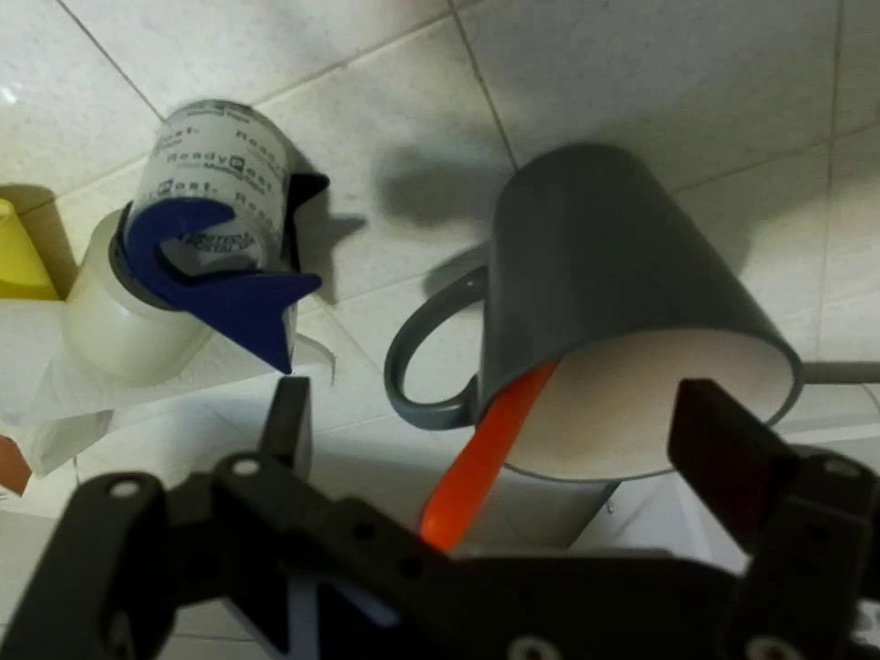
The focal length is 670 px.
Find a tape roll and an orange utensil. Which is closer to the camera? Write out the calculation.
Tape roll: at (139, 340), depth ≈ 25.6 cm
Orange utensil: at (465, 484), depth ≈ 18.7 cm
Depths: 18.7 < 25.6
Closer: orange utensil
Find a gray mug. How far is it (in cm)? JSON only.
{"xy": [616, 299], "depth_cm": 18.8}
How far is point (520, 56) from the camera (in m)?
0.222
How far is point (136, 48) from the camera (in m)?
0.220
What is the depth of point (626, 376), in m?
0.245
